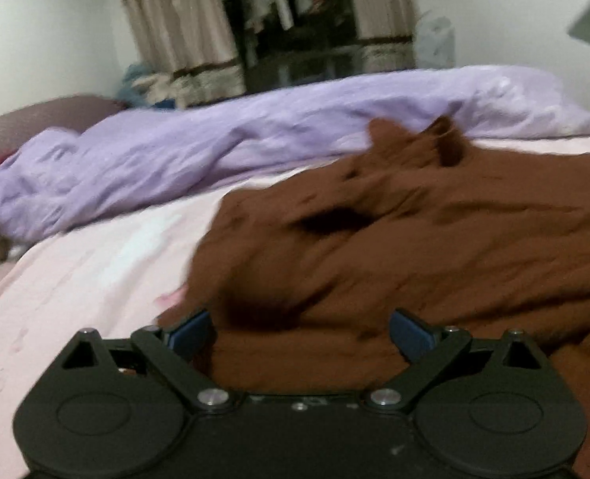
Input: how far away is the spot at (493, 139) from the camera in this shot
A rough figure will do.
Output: 40 centimetres.
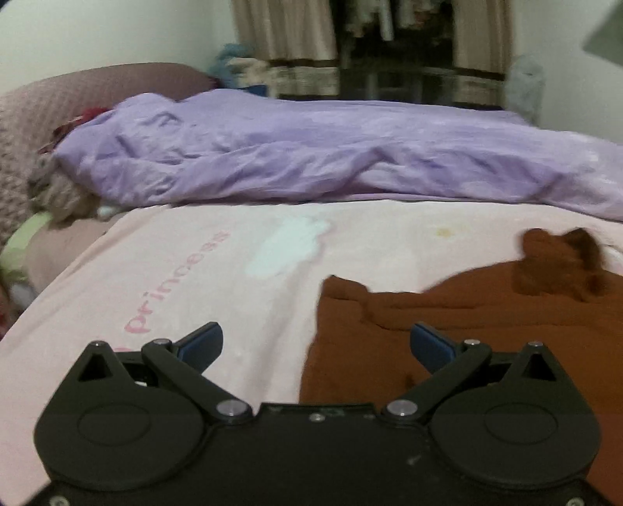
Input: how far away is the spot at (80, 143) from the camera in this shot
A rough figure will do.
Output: 52 centimetres.
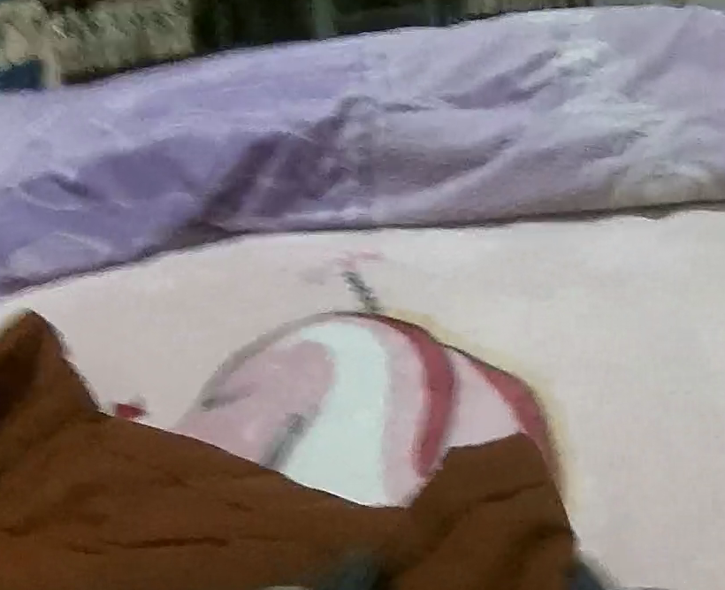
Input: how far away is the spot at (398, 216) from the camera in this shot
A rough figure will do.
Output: 44 centimetres.
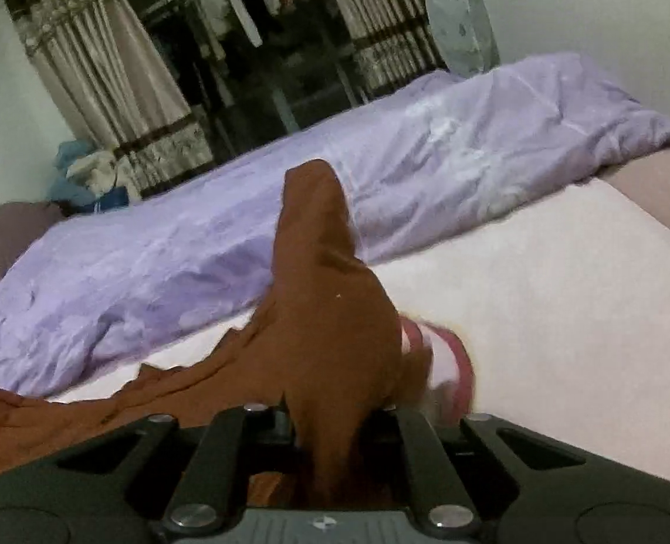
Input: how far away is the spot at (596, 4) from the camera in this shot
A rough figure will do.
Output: 107 centimetres.
